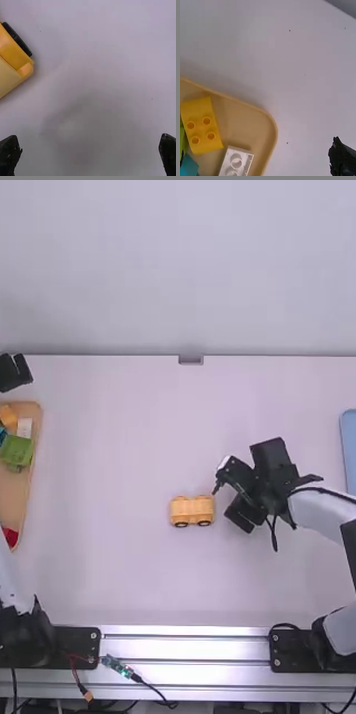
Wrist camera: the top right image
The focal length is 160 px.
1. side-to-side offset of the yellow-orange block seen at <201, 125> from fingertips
0.054 m left
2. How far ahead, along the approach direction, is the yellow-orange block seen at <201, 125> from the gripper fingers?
0.059 m
